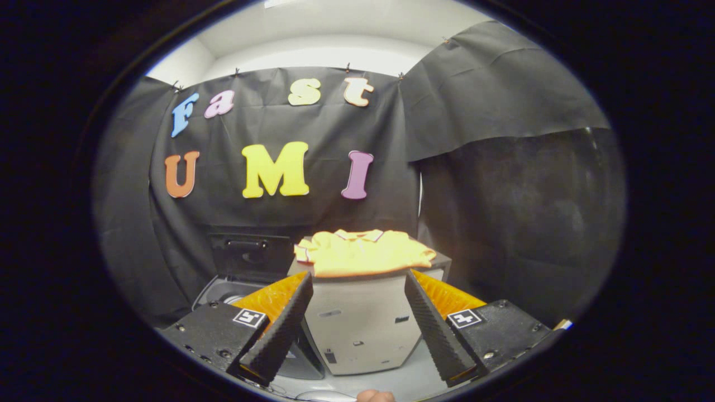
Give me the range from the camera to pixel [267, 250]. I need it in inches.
22.8
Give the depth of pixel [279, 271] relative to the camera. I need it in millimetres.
595
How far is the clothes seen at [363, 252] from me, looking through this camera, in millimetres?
439
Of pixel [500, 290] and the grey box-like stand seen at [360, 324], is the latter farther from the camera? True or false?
False
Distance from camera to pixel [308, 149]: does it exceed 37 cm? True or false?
True
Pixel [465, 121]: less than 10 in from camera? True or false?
False
